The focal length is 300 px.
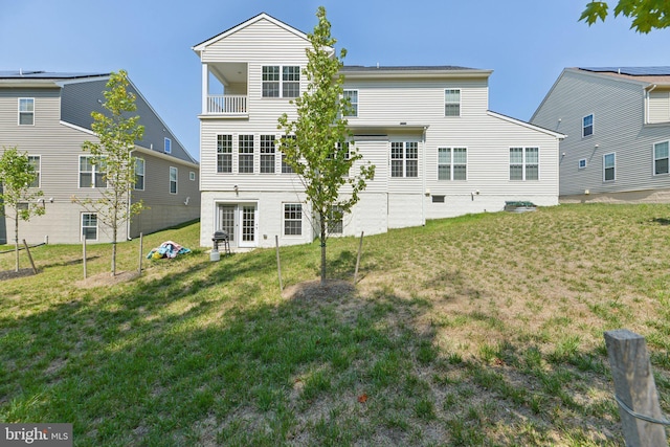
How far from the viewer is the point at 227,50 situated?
14109mm

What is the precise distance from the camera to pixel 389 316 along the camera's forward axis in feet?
17.1

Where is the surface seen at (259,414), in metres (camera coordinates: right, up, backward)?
(-0.77, -1.92, -2.98)

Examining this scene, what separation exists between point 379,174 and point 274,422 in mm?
13163

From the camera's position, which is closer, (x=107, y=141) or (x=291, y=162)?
(x=291, y=162)

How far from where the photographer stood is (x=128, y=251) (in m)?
14.0

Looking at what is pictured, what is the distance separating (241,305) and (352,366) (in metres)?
3.38

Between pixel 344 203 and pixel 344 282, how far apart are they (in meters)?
1.93

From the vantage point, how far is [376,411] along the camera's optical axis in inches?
114

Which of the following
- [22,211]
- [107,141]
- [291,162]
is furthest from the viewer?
[22,211]

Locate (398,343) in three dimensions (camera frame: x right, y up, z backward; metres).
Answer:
(0.90, -1.71, -4.20)

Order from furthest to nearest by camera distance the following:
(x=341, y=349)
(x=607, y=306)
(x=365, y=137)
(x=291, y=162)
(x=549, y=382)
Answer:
1. (x=365, y=137)
2. (x=291, y=162)
3. (x=607, y=306)
4. (x=341, y=349)
5. (x=549, y=382)

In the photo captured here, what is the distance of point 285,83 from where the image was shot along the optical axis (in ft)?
46.6

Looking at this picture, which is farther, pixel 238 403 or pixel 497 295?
pixel 497 295

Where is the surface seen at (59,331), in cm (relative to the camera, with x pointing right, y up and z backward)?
(-512, -200, -548)

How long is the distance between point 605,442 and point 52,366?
655cm

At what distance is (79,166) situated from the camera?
1739 cm

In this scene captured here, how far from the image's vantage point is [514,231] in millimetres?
11453

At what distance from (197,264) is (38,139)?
15237 mm

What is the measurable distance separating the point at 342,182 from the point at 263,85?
32.8 ft

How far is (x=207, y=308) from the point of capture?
6.26 metres

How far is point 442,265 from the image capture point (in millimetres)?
8383

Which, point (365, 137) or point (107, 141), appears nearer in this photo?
point (107, 141)
